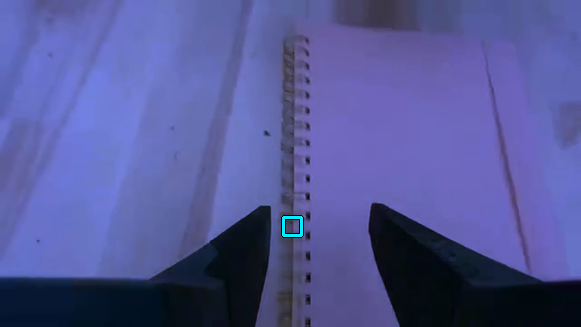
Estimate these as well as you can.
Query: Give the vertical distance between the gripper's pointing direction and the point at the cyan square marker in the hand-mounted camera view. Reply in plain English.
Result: Viewed through the wrist-mounted camera, the point at the cyan square marker is displaced vertically from the gripper's boresight by 0.020 m down.
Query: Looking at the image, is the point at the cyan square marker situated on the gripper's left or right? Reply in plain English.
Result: Relative to the end effector, the point at the cyan square marker falls on the left.
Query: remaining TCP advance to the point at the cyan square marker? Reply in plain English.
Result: Projected onto the approach axis, the distance from the fingertips to the point at the cyan square marker comes to 0.024 m.
